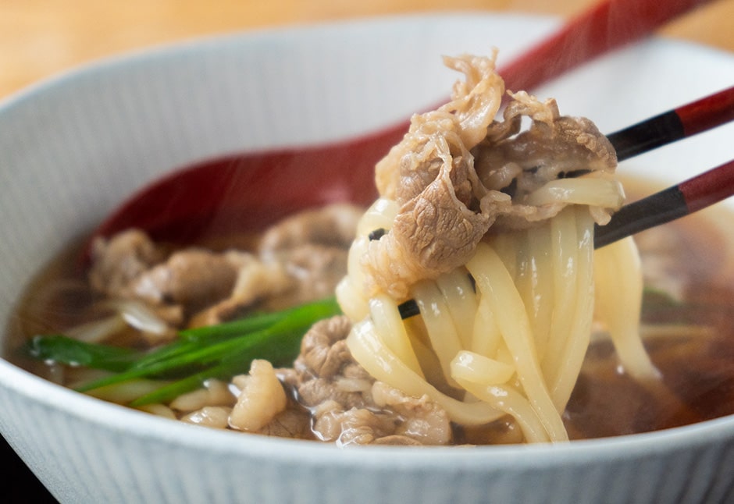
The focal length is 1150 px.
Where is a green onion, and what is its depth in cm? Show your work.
Pixel: (193, 351)
Edges: (33, 356), (338, 311)
Apparent size = √((338 - 33)² + (356 - 311)²) = 308 px
True size ≈ 6.7 cm
Distance = focal length × true size / apparent size = 1150 × 6.7 / 308 = 25.0 cm
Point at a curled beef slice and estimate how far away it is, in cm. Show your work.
Pixel: (472, 177)
Edges: (361, 266), (556, 109)
Apparent size = √((556 - 361)² + (266 - 109)²) = 250 px
True size ≈ 4.5 cm
Distance = focal length × true size / apparent size = 1150 × 4.5 / 250 = 20.7 cm
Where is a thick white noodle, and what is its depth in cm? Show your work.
Pixel: (579, 314)
Edges: (561, 410), (588, 212)
Apparent size = √((588 - 561)² + (410 - 212)²) = 200 px
True size ≈ 3.7 cm
Distance = focal length × true size / apparent size = 1150 × 3.7 / 200 = 21.3 cm
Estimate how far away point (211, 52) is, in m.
0.331
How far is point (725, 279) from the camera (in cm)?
28.6
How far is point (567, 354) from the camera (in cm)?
21.6
